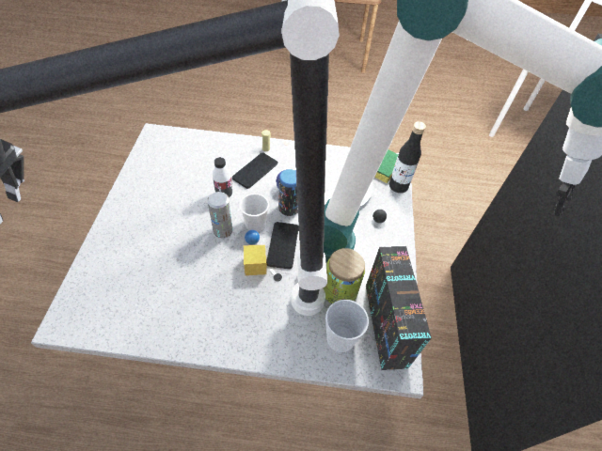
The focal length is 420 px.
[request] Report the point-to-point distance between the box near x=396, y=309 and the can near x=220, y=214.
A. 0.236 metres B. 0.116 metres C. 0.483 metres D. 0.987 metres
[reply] C
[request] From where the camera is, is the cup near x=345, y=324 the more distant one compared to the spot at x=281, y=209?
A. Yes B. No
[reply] B
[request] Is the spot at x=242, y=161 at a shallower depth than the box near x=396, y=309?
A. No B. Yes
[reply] A
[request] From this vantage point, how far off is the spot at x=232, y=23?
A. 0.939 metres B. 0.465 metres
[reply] B
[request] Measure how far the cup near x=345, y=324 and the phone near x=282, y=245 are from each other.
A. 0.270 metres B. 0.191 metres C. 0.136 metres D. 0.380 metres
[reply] A
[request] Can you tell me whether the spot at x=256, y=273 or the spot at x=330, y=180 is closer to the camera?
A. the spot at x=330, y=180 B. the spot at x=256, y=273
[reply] B
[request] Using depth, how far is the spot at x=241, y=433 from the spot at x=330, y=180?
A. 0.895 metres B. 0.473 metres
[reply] A
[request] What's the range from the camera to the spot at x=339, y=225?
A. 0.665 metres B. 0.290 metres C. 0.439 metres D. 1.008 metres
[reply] D
